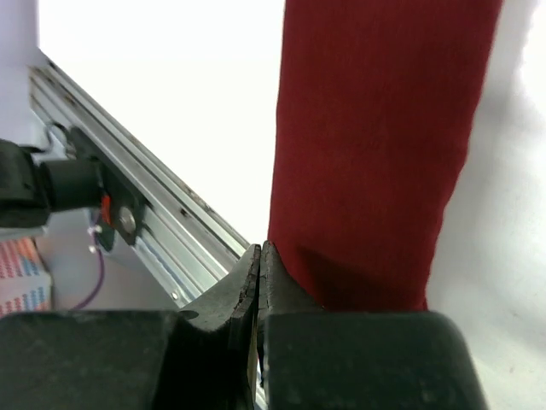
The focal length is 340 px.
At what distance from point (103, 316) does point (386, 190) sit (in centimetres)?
13.7

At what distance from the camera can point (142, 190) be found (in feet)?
1.185

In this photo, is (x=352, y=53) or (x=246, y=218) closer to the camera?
(x=352, y=53)

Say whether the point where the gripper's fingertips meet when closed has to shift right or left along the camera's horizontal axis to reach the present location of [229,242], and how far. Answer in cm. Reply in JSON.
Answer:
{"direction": "left", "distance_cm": 3.2}

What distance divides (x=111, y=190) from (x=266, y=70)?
10.62 inches

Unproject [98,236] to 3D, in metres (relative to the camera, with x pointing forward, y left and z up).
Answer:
(0.485, 0.255, -0.041)

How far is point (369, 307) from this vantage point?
0.169m

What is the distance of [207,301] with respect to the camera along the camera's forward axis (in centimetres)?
8.5

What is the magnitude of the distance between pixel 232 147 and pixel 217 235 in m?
0.078

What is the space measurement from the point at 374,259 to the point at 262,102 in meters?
0.130

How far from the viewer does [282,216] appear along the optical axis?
186 millimetres

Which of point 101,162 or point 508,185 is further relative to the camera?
point 101,162

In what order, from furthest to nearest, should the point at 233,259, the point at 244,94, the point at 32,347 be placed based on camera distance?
the point at 233,259 → the point at 244,94 → the point at 32,347

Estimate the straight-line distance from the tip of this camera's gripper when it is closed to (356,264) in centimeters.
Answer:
5.0

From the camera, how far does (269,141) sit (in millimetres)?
231

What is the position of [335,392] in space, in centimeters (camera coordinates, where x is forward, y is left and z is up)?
(2.9, -0.5, -1.6)

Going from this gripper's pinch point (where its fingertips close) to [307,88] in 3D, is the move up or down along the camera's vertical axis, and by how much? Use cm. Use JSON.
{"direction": "up", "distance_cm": 7.7}

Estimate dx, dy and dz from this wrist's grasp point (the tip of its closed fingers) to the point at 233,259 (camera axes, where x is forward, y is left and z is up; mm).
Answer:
(130, 29, -23)

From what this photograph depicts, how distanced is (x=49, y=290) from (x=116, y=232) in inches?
16.84

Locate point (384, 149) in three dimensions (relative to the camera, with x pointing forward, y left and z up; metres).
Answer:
(0.149, -0.049, 0.025)

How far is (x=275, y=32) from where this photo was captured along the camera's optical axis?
0.210m

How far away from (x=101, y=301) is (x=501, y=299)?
0.551m

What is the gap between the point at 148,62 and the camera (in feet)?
1.031

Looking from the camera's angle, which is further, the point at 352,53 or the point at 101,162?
the point at 101,162

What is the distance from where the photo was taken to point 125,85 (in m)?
0.352

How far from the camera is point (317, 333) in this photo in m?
0.033

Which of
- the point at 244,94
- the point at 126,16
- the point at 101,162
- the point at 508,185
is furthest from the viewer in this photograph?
the point at 101,162
